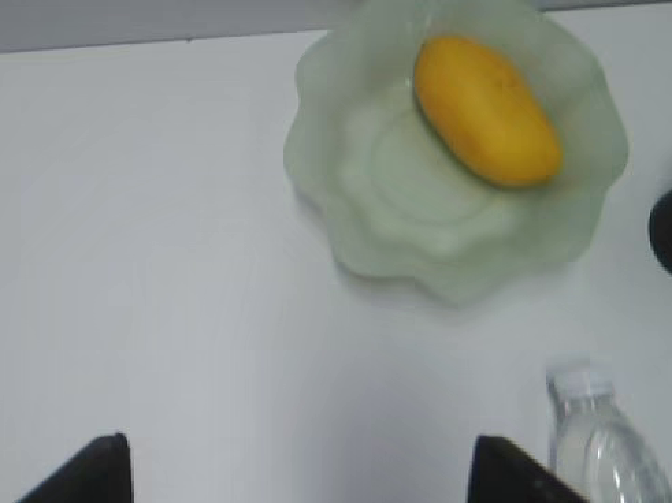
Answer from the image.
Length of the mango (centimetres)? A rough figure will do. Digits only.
11
